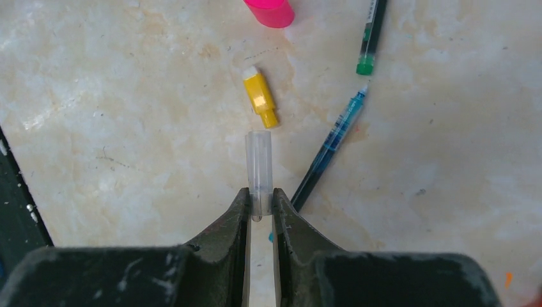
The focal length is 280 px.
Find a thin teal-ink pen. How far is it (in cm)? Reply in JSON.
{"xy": [329, 148], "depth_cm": 17.6}
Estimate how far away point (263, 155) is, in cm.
13.1
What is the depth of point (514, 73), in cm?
15.5
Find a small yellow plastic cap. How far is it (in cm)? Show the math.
Position in the image: (261, 99)
Endpoints: (249, 68), (272, 127)
Size in pixels = √((272 - 249)² + (127 - 68)²) = 63 px
Physical size ≈ 4.1 cm
Distance from the camera = focal length · physical size / size in pixels = 280 · 4.1 / 63 = 18.2 cm
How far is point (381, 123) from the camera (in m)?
0.174
